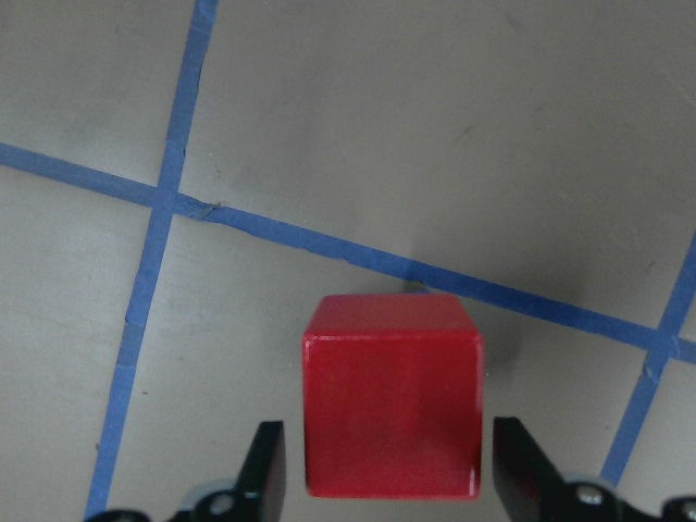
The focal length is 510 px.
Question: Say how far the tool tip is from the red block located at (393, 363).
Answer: Distance is 4.5 centimeters.

